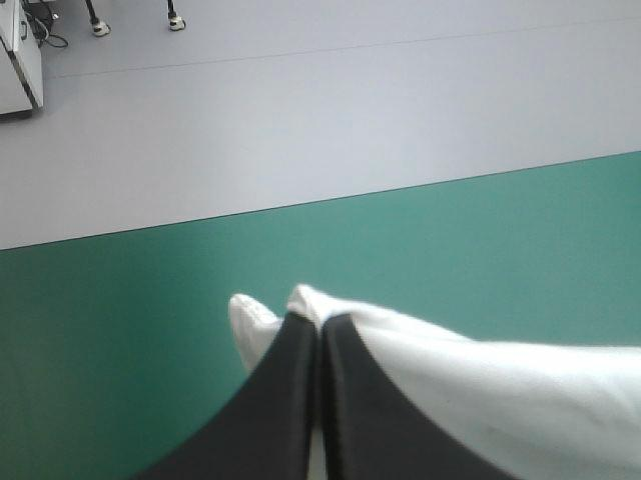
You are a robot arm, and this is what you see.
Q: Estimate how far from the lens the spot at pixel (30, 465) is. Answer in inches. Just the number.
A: 18.5
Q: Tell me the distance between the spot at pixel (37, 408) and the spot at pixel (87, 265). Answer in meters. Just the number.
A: 0.175
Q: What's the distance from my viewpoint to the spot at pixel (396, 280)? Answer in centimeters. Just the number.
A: 61.8
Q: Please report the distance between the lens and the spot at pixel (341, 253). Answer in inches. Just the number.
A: 25.3
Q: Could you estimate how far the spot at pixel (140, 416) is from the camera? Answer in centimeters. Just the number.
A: 50.3
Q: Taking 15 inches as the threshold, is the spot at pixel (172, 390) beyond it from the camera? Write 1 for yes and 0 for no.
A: 1
